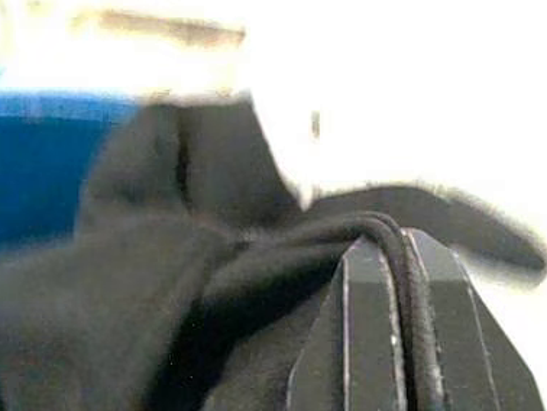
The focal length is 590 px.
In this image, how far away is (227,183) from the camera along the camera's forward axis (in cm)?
22.3

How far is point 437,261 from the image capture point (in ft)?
0.283

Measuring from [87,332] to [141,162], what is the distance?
0.071 m

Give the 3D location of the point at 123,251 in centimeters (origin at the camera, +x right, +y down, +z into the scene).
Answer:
(-4.1, 1.2, 16.7)

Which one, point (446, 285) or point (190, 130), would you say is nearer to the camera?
point (446, 285)

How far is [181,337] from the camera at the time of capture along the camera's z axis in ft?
0.465

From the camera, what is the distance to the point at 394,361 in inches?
2.80

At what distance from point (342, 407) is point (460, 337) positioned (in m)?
0.018

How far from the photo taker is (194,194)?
0.220 m

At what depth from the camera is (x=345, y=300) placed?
80mm

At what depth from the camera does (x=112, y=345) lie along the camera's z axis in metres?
0.149

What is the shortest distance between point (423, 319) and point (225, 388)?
68 millimetres

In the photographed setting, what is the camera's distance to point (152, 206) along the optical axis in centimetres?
20.4

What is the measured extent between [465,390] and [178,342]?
8.8 cm

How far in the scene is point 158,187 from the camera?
0.209 metres

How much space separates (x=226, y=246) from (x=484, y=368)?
8.8 centimetres

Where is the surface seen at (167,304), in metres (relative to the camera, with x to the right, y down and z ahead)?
(-0.025, 0.024, 0.145)

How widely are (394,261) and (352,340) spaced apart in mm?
19

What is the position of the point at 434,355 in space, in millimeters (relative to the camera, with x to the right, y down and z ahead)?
(20, 18, 70)

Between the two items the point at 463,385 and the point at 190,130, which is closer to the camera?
the point at 463,385
